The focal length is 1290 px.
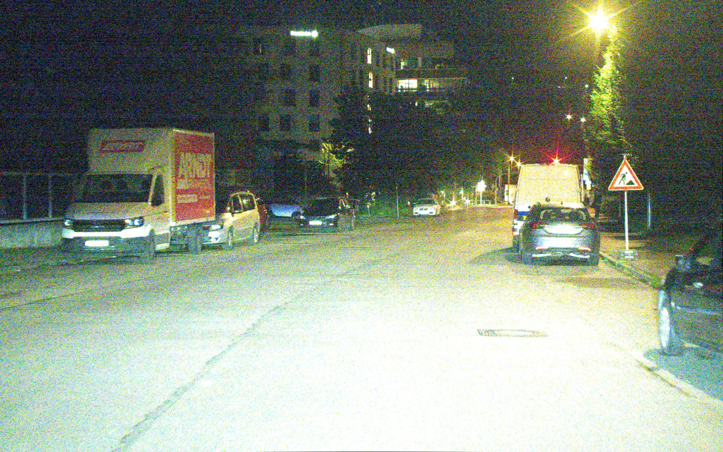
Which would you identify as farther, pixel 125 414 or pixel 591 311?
pixel 591 311

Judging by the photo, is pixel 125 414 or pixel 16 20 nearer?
pixel 125 414

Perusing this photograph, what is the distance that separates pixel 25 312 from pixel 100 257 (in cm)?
1471

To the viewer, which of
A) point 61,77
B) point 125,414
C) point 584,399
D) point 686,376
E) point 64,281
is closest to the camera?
point 125,414

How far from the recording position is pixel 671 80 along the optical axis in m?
38.2

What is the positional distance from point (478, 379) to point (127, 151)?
20.8 m

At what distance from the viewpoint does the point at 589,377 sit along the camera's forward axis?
1151cm

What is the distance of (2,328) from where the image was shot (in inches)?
601

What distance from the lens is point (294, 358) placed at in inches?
498

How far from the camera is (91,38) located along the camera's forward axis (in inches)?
1499

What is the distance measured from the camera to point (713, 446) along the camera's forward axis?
27.1ft

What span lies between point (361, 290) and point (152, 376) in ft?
33.1

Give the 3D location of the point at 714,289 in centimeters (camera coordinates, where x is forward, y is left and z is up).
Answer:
(1194, -329, -62)

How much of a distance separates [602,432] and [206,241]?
26.1 meters

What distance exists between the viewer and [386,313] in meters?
17.3

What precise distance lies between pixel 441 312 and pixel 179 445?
9.68 metres

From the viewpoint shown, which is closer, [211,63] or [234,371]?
[234,371]

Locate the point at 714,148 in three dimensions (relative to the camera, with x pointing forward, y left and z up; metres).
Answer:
(37.67, -10.36, 2.12)

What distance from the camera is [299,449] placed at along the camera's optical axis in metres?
8.04

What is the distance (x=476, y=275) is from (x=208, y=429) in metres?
17.6

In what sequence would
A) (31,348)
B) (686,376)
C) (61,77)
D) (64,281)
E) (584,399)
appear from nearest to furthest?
(584,399), (686,376), (31,348), (64,281), (61,77)

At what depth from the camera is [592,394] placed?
412 inches

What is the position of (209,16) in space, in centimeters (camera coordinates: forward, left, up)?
(4145, 480, 653)
